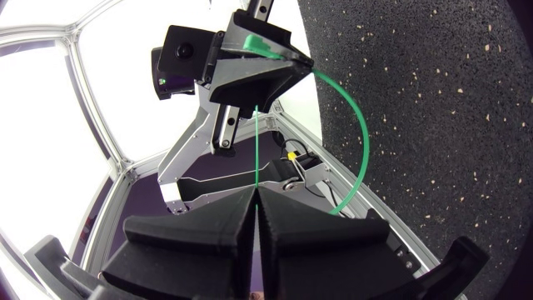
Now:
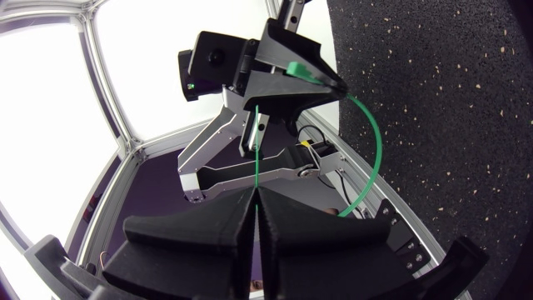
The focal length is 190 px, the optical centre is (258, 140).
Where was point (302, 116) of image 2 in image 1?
[287, 127]
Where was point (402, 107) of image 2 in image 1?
[381, 117]
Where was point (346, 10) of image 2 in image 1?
[319, 19]
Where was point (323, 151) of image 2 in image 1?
[307, 163]
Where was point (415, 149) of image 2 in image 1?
[398, 158]
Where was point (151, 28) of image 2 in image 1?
[134, 49]
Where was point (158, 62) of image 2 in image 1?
[142, 82]
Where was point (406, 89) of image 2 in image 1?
[384, 98]
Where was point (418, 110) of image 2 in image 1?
[397, 119]
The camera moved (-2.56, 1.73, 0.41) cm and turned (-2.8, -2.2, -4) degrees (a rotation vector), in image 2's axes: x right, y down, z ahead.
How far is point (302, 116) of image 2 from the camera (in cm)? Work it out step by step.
Same point in image 1: (287, 127)
Lens distortion: small
Without the rotation = (287, 127) rotated by (2.8, 2.2, 4) degrees = (296, 120)
Disparity in x = 296 − 302 = -6 px, too small to triangulate
Estimated depth ≈ 66.5 cm
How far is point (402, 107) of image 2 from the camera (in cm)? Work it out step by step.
Same point in image 1: (381, 117)
Lens distortion: too large to triangulate
Estimated depth ≈ 22.4 cm
